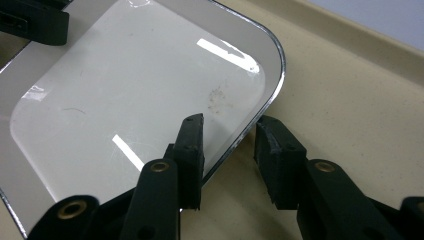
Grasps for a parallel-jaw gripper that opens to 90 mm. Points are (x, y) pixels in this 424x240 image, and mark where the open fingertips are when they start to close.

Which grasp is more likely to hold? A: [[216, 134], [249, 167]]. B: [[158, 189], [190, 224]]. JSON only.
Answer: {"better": "A", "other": "misses"}

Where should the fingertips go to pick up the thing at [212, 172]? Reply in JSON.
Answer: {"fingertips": [[200, 150], [239, 181]]}

